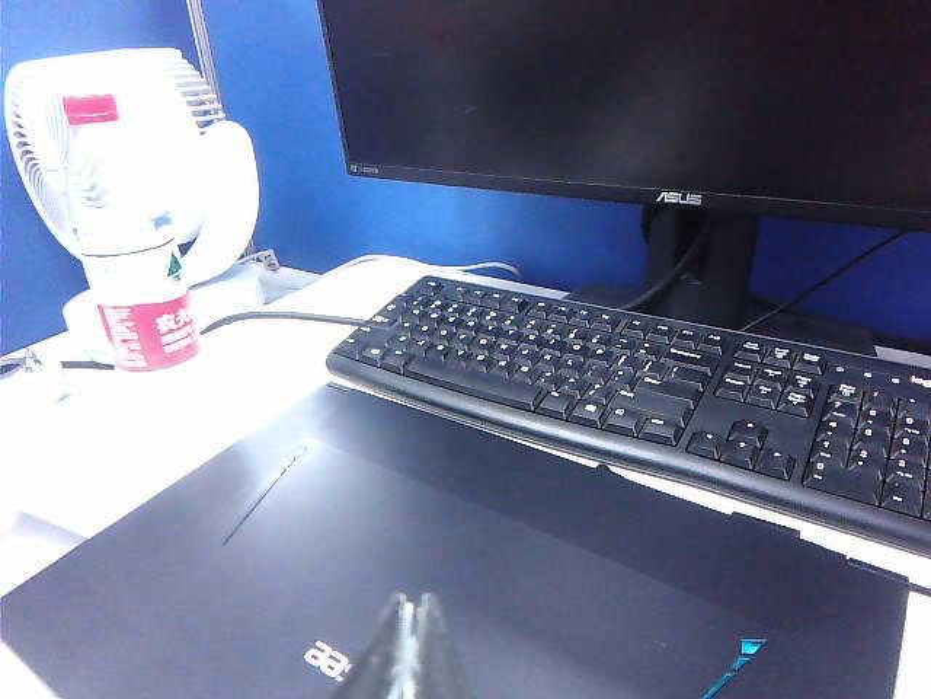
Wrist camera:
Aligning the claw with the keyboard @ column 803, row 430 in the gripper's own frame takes 8.0 inches to the right and 6.7 inches down.
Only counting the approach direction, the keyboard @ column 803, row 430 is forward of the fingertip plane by 10.1 inches.
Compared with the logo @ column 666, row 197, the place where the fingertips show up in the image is lower.
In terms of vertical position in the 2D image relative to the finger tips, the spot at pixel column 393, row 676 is further down.
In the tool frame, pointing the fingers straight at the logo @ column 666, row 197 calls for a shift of 5.2 inches to the right and 2.6 inches down.
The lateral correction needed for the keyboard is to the right.
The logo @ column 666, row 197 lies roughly 15.9 inches from the fingertips.
